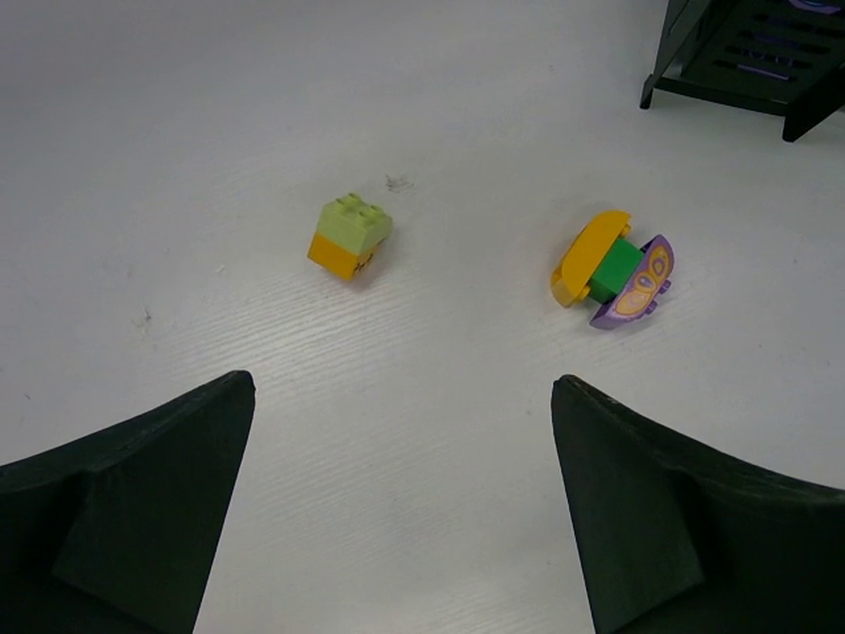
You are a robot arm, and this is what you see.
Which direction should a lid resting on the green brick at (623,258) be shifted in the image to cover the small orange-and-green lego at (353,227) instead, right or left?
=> left
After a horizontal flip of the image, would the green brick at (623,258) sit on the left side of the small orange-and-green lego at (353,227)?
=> yes
